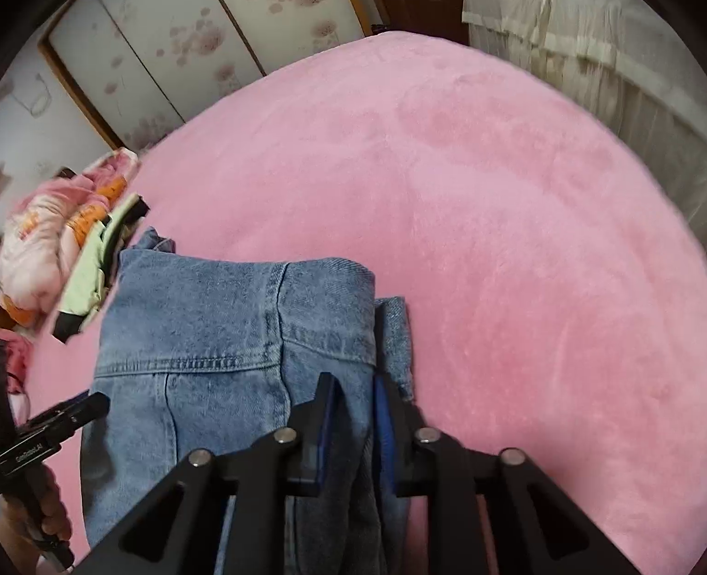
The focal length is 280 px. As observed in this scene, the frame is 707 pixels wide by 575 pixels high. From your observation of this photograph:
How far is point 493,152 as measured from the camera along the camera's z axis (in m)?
0.203

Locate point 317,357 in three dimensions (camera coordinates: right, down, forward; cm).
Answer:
(-1.7, 3.2, 12.7)

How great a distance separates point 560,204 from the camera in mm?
156

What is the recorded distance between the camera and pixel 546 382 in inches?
4.25

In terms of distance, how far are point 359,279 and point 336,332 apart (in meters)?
0.029

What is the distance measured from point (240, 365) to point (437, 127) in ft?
0.898

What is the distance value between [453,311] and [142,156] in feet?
5.559

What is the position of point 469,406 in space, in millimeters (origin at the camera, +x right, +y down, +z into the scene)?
(55, 54, 117)

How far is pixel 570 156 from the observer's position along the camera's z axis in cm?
17.6

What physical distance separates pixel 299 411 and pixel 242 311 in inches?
3.52

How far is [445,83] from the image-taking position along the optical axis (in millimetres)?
316

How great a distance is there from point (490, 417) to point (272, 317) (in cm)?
12.1

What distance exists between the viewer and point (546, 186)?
168mm

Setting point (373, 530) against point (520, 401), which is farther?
point (520, 401)

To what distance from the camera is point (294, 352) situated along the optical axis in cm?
13.4

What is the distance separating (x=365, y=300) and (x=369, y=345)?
0.022 m

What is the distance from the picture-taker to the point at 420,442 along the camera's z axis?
2.82 inches

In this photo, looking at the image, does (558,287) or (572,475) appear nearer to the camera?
(572,475)

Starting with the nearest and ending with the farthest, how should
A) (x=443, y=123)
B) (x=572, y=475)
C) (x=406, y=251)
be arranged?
1. (x=572, y=475)
2. (x=406, y=251)
3. (x=443, y=123)

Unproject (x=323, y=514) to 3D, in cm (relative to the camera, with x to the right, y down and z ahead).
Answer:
(-1.2, 8.8, 8.5)

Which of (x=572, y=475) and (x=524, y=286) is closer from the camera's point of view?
(x=572, y=475)

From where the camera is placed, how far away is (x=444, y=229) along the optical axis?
0.573 ft

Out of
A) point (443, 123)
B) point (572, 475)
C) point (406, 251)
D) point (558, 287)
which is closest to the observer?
point (572, 475)
